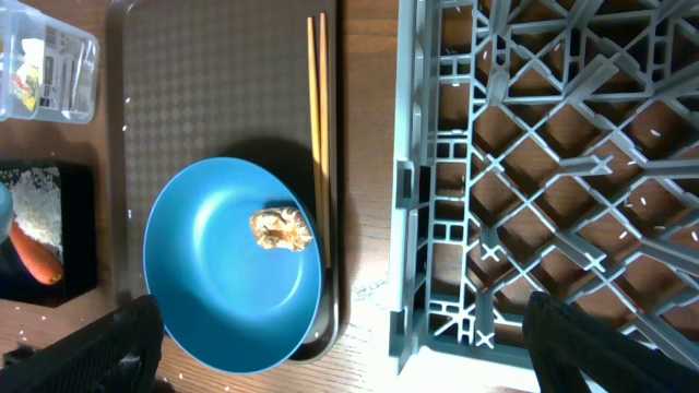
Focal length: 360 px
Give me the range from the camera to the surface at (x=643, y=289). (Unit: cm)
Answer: Around 25.9 centimetres
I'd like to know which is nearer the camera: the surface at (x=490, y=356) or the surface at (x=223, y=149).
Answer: The surface at (x=490, y=356)
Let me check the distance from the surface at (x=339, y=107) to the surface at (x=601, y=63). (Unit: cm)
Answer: Around 20.5 centimetres
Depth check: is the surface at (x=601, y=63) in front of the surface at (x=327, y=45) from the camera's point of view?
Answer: Yes
